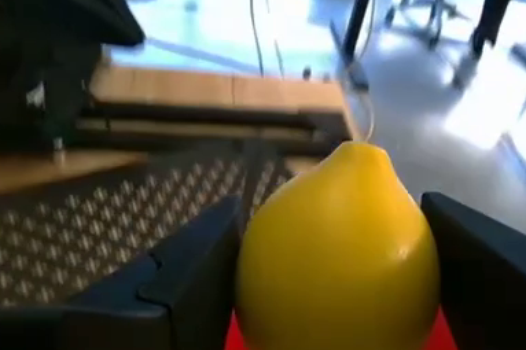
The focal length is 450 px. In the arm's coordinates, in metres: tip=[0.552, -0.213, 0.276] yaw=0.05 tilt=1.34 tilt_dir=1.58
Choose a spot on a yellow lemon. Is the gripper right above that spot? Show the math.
Yellow lemon: at (338, 257)
Going straight down, the gripper lands at: (339, 208)
Error right in the picture: about -0.005 m
Error up in the picture: about -0.027 m
Picture right, in the arm's axes = (cos(yaw), sin(yaw)) = (cos(0.05), sin(0.05)) = (0.999, 0.050)
Picture up, in the arm's axes = (-sin(yaw), cos(yaw)) = (-0.050, 0.999)
Move = error right * picture right + error up * picture up = -0.005 * (0.999, 0.050) + (-0.027) * (-0.050, 0.999) = (-0.004, -0.027) m
New position = tip + move = (0.552, -0.213) + (-0.004, -0.027) = (0.548, -0.240) m
Length of the move = sqrt((-0.004)^2 + (-0.027)^2) = 0.027 m
Lined up (within 0.02 m)? 0.027 >= 0.02, so no
